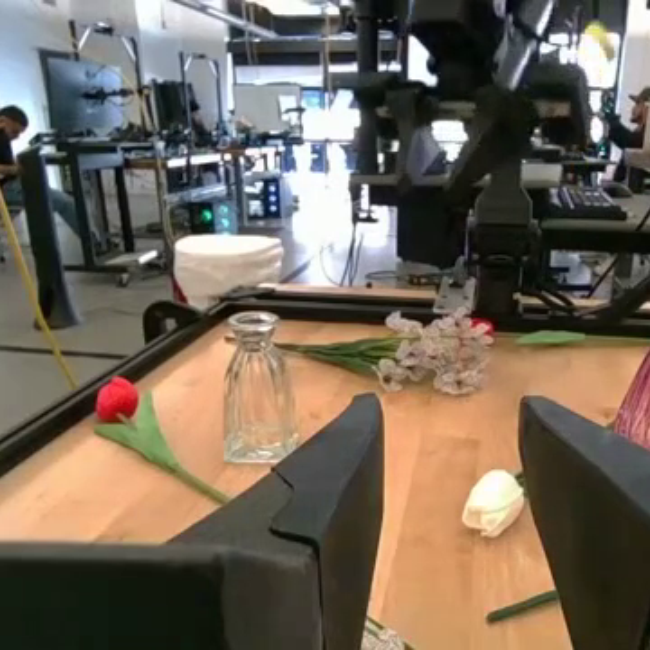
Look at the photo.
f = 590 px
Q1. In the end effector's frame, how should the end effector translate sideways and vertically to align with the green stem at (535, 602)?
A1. Move the gripper 0.06 m to the right and 0.20 m down.

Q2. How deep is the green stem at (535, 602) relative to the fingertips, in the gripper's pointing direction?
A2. Around 0.16 m to go.

